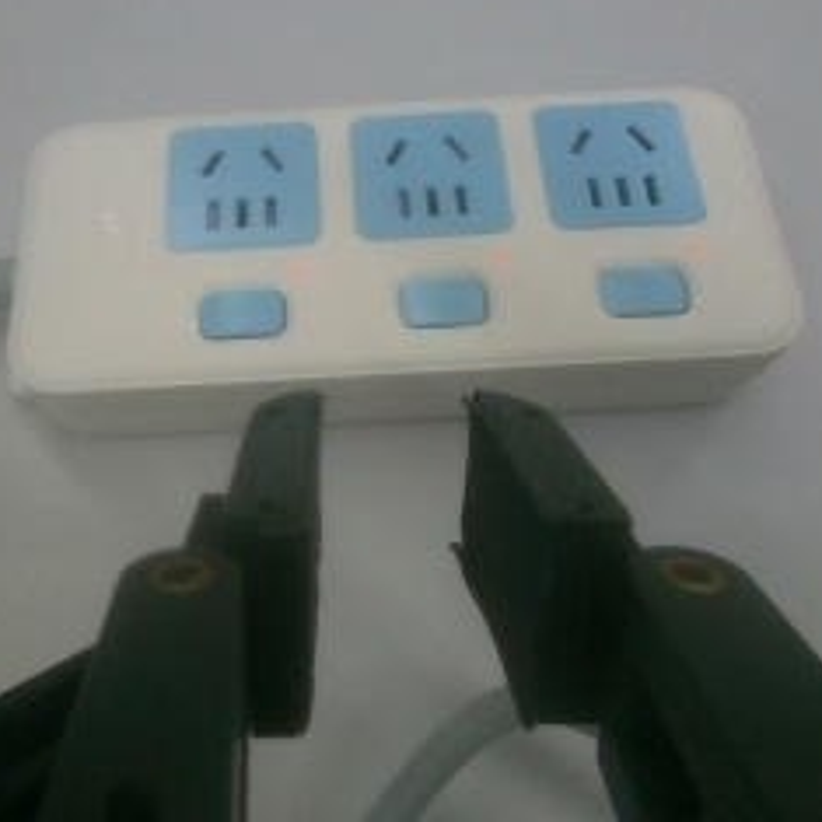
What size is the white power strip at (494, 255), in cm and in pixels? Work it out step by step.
Actual span ~ 16.5 cm
Edge pixels: (14, 282), (782, 240)
Apparent span = sqrt((782 - 14)**2 + (282 - 240)**2) = 769 px
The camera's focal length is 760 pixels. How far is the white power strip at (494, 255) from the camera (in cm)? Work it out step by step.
Distance from the camera = focal length * actual span / apparent span = 760 * 16.5 / 769 = 16.3 cm
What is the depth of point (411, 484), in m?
0.174
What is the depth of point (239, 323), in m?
0.159
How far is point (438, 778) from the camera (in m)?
0.147
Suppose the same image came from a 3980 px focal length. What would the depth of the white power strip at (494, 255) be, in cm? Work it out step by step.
Distance from the camera = focal length * actual span / apparent span = 3980 * 16.5 / 769 = 85.4 cm
